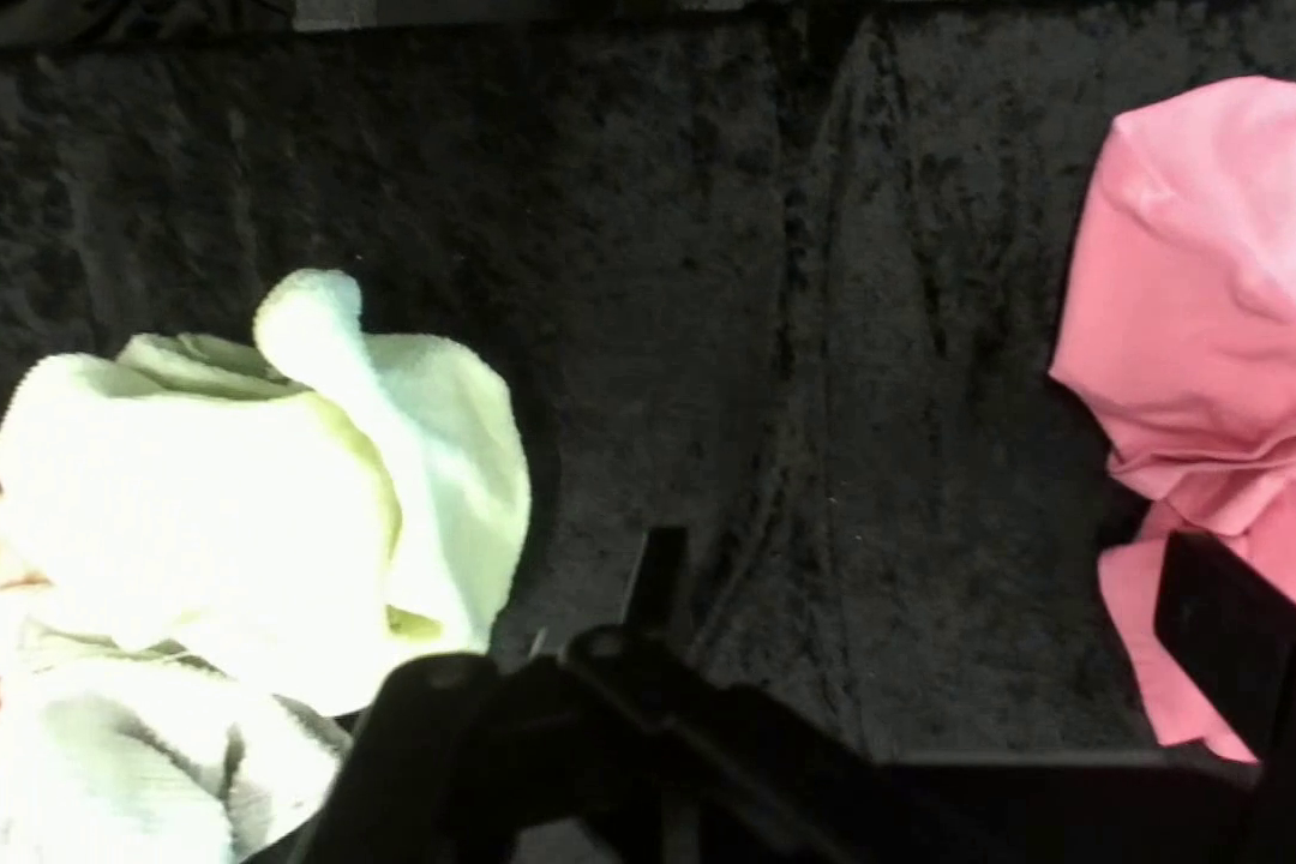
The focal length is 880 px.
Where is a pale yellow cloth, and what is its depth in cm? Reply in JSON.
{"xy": [269, 493], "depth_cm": 25.3}
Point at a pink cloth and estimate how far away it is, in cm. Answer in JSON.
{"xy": [1293, 349], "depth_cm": 27.5}
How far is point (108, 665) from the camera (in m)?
0.306
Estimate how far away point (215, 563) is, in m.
0.259
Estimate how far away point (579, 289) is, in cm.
33.3
